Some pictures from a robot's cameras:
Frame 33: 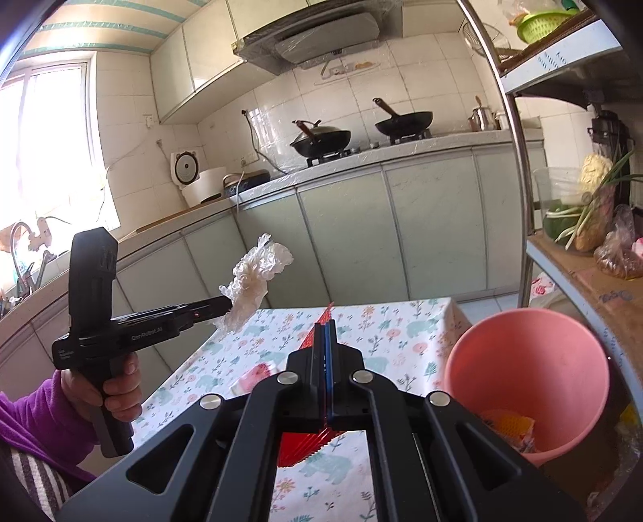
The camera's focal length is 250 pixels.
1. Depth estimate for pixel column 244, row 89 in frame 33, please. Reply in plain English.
138.1cm or so.
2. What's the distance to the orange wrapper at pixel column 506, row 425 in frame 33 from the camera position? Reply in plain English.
About 23.8cm from the camera.
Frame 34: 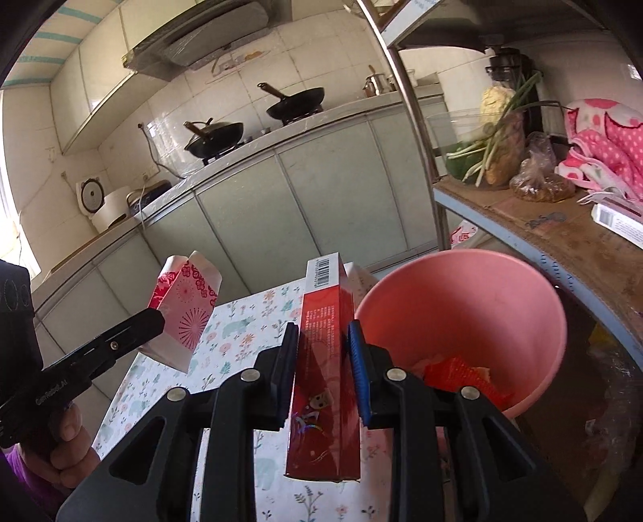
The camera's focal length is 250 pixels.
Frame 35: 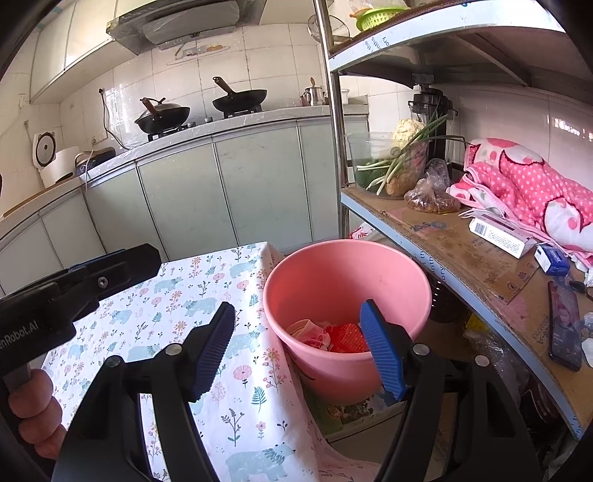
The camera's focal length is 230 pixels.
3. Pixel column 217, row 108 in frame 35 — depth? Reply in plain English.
About 106.9cm.
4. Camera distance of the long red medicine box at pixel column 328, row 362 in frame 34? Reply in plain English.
10.9cm from the camera.
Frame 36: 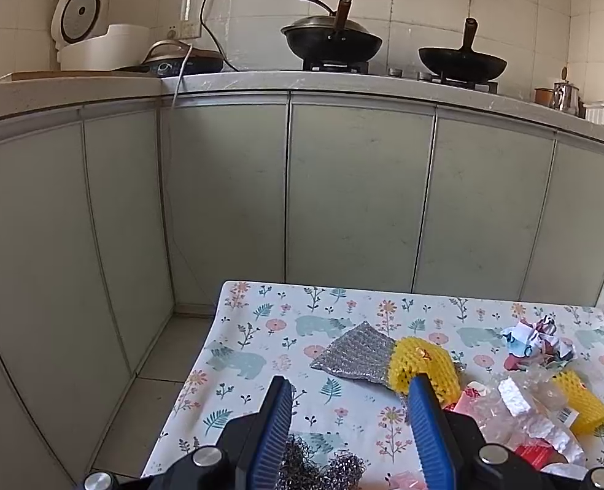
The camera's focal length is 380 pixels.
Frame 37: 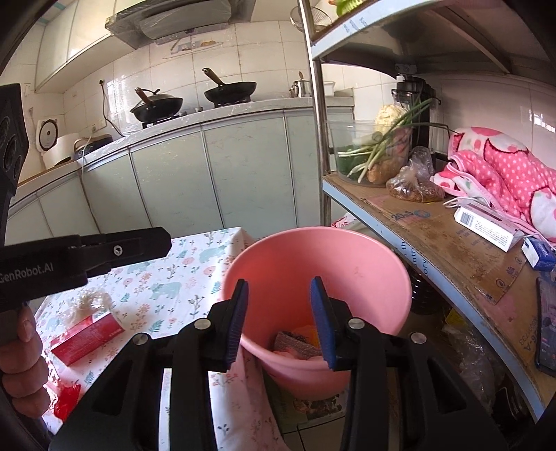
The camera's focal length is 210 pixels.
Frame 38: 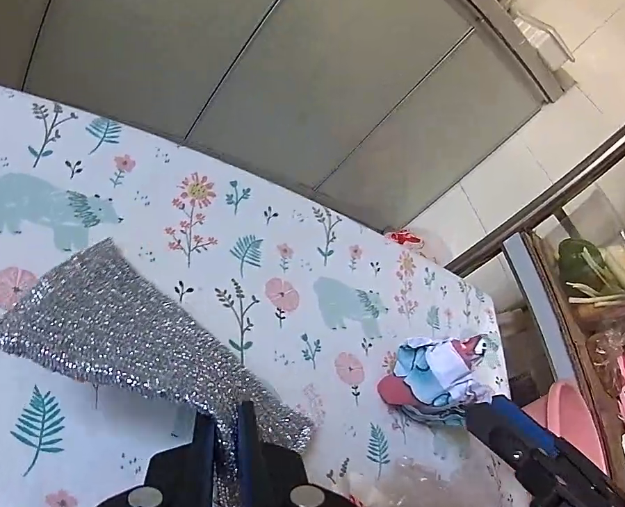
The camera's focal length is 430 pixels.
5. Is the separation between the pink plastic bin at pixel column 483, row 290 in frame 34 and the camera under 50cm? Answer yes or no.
yes
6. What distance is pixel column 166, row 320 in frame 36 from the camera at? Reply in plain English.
Roughly 117.9cm.
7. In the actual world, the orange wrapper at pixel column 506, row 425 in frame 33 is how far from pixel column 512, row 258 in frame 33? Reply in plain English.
~94.4cm
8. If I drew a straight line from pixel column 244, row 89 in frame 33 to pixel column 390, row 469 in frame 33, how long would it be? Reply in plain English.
About 196.1cm, straight-line.
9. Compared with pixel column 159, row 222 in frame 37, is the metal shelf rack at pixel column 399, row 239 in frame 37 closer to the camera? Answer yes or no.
yes
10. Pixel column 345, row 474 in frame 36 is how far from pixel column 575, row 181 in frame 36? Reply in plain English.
My estimate is 120.7cm.
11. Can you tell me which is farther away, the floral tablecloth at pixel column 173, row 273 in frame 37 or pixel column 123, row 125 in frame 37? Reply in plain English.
Pixel column 123, row 125 in frame 37 lies farther out.
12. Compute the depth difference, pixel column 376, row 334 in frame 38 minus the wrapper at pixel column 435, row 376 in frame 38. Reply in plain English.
By about 5.5cm.
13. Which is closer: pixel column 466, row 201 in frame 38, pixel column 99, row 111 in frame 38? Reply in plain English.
That's pixel column 99, row 111 in frame 38.
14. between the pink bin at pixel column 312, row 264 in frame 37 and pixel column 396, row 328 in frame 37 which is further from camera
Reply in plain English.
Probably the pink bin at pixel column 312, row 264 in frame 37.
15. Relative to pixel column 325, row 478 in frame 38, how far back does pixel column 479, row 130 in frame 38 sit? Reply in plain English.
Pixel column 479, row 130 in frame 38 is 94.1cm farther back.
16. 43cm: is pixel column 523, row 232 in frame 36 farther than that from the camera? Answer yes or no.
yes
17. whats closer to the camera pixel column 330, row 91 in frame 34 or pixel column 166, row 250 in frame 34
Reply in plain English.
Pixel column 166, row 250 in frame 34, I think.
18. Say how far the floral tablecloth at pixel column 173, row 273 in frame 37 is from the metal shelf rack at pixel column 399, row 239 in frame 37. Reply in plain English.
Estimated: 39.2cm.
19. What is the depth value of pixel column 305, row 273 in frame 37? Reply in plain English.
Approximately 35.2cm.
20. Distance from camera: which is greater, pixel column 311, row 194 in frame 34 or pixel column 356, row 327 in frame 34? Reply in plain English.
Pixel column 311, row 194 in frame 34 is the farther one.
